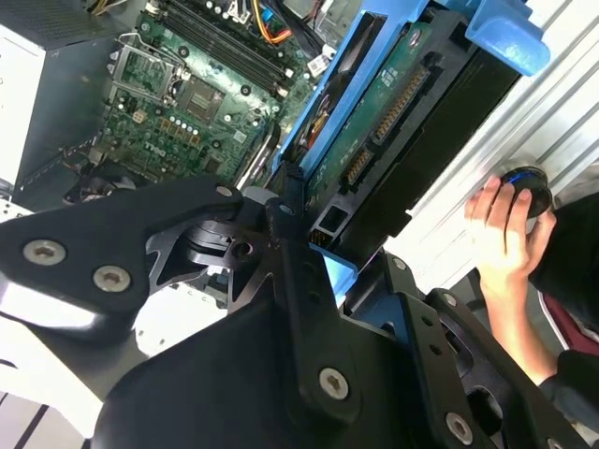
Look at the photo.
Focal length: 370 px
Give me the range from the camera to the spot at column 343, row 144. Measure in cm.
The spot at column 343, row 144 sits about 12.7 centimeters away.
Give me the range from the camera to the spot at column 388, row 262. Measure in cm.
The spot at column 388, row 262 sits about 12.5 centimeters away.
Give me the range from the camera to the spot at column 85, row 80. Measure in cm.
The spot at column 85, row 80 sits about 35.0 centimeters away.
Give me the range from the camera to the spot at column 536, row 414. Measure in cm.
The spot at column 536, row 414 sits about 8.3 centimeters away.
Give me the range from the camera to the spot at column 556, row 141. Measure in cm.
The spot at column 556, row 141 sits about 45.0 centimeters away.
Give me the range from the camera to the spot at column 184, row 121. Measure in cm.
The spot at column 184, row 121 sits about 43.0 centimeters away.
